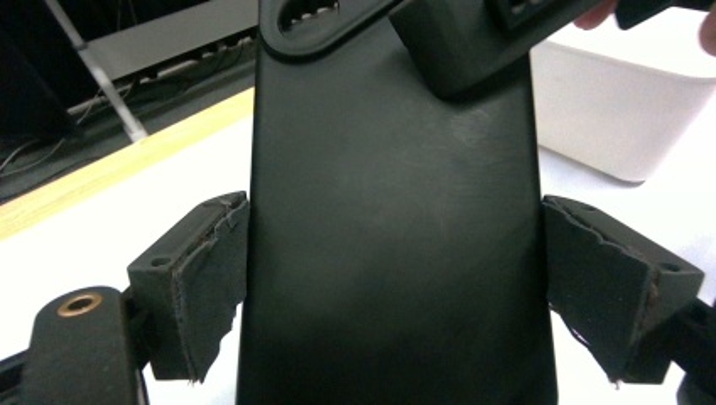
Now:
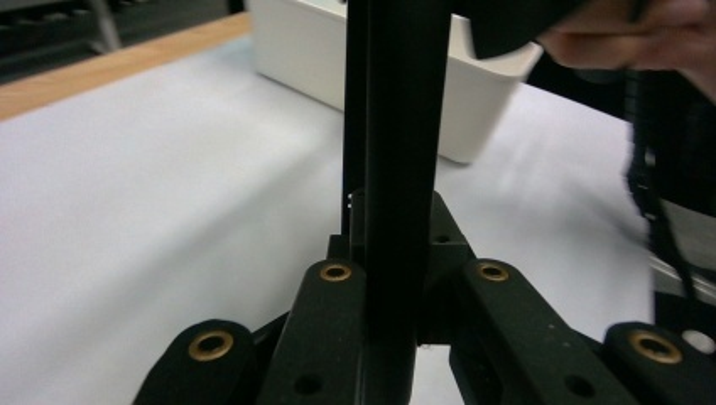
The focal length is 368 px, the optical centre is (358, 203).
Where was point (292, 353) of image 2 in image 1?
on the gripper
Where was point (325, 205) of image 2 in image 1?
hidden
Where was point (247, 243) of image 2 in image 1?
hidden
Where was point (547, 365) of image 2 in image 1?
on the gripper
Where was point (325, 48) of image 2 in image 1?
hidden
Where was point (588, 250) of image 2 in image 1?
out of view
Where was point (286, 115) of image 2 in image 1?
hidden
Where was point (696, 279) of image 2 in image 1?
out of view
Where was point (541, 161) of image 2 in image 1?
out of view
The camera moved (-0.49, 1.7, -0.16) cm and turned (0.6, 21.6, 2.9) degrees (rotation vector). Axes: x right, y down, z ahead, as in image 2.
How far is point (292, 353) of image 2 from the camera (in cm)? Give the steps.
Match in image 1: it moves with the camera, so can't triangulate
Depth ≈ 5.5 cm
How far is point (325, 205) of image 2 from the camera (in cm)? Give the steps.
Match in image 1: hidden, so can't triangulate
Depth ≈ 28.3 cm
